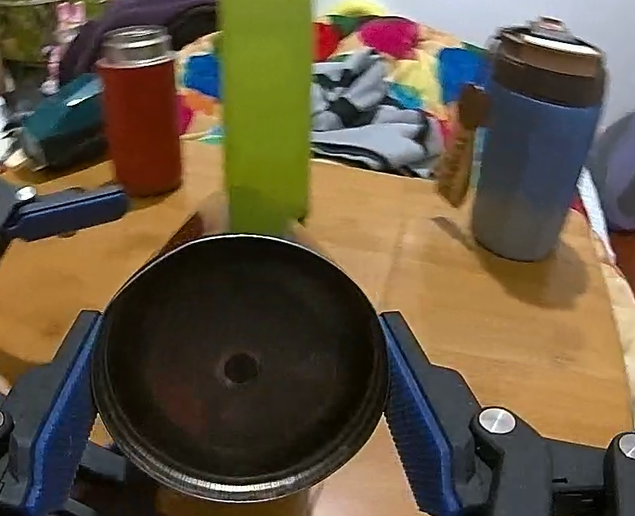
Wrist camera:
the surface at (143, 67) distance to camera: 31.9 centimeters.
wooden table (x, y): (474, 309)
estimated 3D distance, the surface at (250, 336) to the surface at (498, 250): 27.3 centimeters.
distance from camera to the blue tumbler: 28.3 centimeters.
